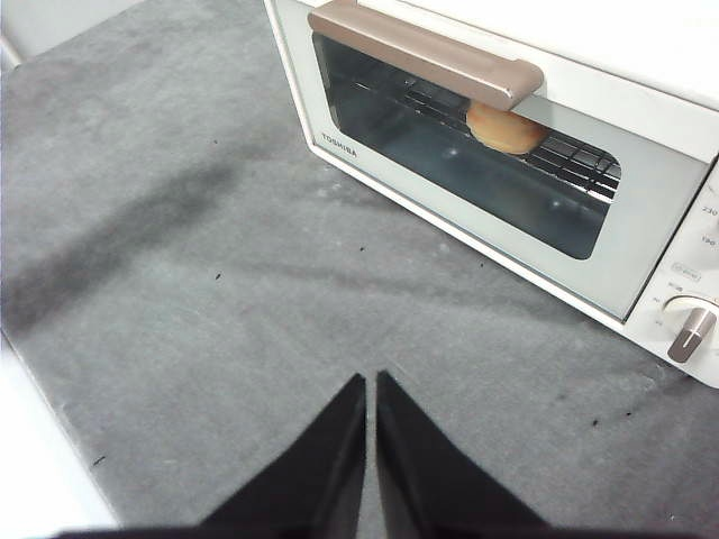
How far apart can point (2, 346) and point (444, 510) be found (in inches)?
17.97

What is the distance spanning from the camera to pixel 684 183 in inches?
8.79

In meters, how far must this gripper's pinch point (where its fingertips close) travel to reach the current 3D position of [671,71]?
0.176

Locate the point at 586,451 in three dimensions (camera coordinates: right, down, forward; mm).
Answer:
(134, 113, 312)

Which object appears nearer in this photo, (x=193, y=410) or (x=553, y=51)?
(x=553, y=51)

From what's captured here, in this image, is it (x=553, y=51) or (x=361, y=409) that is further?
(x=553, y=51)

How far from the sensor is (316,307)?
393 millimetres

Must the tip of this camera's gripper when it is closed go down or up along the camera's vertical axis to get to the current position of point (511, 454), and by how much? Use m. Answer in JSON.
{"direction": "down", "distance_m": 0.087}

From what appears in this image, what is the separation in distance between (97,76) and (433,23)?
0.517 m

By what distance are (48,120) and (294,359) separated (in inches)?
17.38

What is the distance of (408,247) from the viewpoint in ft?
1.364

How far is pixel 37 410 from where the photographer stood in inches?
14.61

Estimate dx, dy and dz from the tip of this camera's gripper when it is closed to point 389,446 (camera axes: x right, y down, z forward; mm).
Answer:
(3, 4, -26)

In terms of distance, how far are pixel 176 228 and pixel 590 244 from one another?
1.128 ft

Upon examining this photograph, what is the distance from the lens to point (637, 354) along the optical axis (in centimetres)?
34.3

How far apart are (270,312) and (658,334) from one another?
265 millimetres

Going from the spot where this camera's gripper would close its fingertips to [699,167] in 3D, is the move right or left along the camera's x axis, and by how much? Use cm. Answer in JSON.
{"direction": "right", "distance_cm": 13.8}

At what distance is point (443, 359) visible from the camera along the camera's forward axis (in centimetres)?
35.7

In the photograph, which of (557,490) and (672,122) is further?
(557,490)

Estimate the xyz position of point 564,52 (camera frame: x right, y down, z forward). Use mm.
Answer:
(85, -94, 221)

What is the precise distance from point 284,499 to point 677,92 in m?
0.209

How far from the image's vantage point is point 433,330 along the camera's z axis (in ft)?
1.215

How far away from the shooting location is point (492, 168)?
42.2 centimetres

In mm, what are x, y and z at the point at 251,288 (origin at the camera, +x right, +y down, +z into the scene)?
(-95, 16, 411)

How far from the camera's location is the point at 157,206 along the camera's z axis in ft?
1.569

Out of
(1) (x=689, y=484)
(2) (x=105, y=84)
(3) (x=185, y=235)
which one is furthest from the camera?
(2) (x=105, y=84)

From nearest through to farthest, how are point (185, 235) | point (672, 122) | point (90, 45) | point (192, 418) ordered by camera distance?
point (672, 122), point (192, 418), point (185, 235), point (90, 45)
